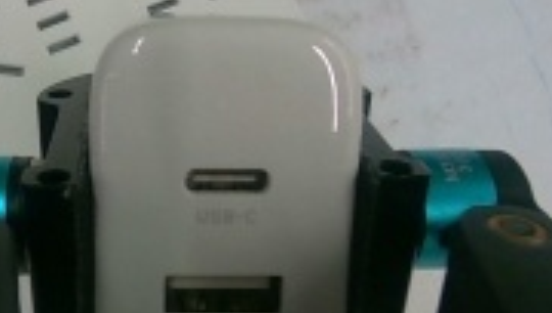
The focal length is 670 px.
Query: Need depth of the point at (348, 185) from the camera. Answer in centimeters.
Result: It's roughly 9.2 cm from the lens.
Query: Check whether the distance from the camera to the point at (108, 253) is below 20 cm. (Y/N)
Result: Y.
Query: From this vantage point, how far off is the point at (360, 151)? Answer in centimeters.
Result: Close to 9.6 cm.
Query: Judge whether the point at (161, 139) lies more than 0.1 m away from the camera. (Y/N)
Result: N.
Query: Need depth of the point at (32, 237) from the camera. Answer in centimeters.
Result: I'd say 8.1 cm.
